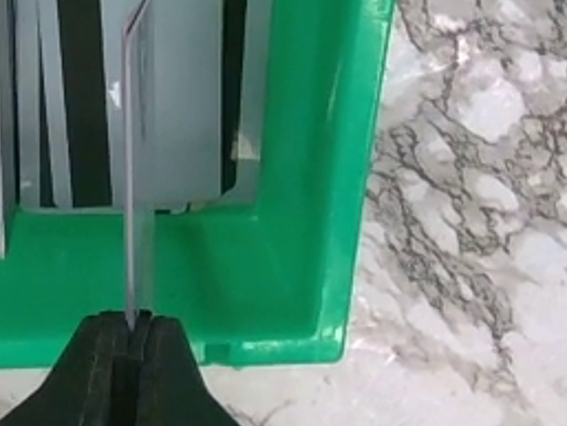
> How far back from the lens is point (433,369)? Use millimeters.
I'd estimate 348 mm.
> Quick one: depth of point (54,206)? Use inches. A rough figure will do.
Maybe 10 in.
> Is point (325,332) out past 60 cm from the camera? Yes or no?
no
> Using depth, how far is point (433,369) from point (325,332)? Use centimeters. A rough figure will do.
My estimate is 13 cm.
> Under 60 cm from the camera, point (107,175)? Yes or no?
yes
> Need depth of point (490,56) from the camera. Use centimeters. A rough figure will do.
It's about 30 cm away.
